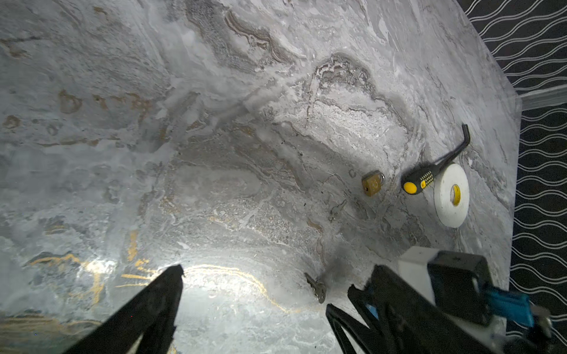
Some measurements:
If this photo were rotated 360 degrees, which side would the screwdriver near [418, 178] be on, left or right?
Right

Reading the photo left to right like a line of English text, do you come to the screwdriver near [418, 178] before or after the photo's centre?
After

